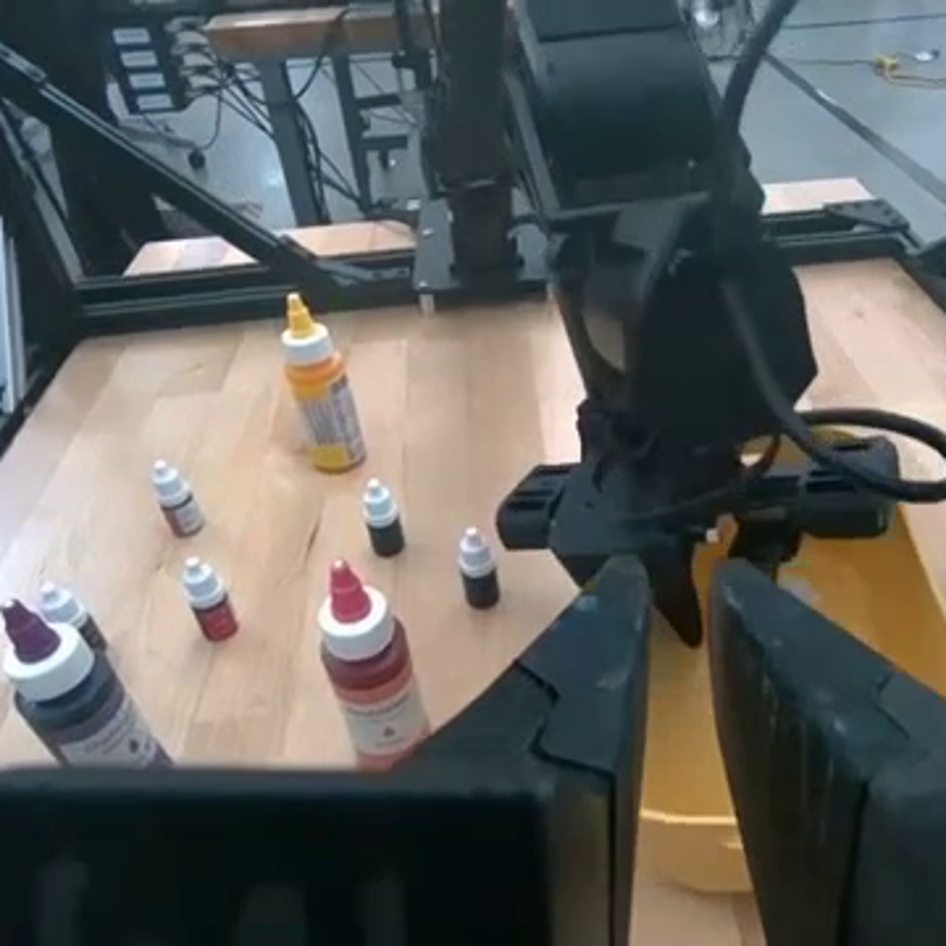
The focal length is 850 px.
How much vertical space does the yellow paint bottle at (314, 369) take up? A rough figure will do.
103 mm
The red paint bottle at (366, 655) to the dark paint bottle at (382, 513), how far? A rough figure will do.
168 mm
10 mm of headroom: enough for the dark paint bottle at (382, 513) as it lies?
no
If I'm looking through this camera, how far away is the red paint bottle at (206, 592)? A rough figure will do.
436 mm
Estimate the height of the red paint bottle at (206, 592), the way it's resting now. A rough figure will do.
37 mm
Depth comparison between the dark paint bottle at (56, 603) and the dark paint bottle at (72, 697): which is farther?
the dark paint bottle at (56, 603)
